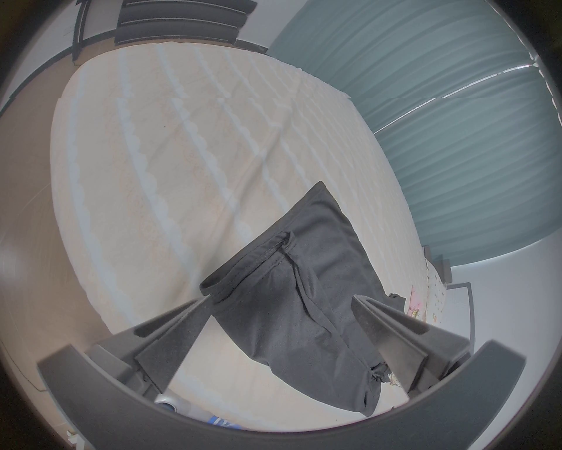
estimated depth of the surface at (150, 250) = 11.3 cm
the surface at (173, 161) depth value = 14.2 cm
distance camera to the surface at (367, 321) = 7.0 cm
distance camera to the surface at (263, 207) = 20.0 cm
